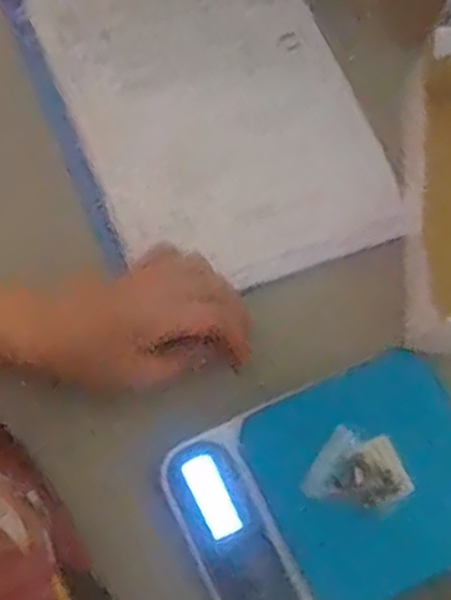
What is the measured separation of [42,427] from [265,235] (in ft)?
0.71

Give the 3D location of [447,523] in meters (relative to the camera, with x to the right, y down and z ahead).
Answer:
(0.137, 0.139, 0.489)

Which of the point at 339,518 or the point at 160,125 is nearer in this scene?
the point at 339,518

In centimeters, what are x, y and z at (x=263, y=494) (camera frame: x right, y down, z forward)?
(2.5, 12.9, 50.9)

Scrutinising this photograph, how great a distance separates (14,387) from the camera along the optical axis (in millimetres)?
480

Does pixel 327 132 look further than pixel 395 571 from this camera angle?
Yes

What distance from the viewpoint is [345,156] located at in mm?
602

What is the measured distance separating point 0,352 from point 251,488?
18.5 cm

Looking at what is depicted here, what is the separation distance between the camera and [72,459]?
1.624 feet

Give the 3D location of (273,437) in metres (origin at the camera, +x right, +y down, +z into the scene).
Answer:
(0.031, 0.092, 0.516)

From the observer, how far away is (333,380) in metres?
0.53

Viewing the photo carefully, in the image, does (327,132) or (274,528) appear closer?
(274,528)

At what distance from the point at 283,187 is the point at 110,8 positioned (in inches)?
8.06

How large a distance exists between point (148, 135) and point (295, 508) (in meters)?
0.29

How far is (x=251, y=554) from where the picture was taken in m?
0.50

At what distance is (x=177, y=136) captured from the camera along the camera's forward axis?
1.954 feet

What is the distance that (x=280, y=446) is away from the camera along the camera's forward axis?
0.52m

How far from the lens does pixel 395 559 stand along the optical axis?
48.9 centimetres

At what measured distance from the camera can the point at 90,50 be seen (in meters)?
0.61

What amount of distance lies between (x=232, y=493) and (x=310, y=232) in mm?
201

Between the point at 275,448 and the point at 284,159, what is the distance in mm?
220
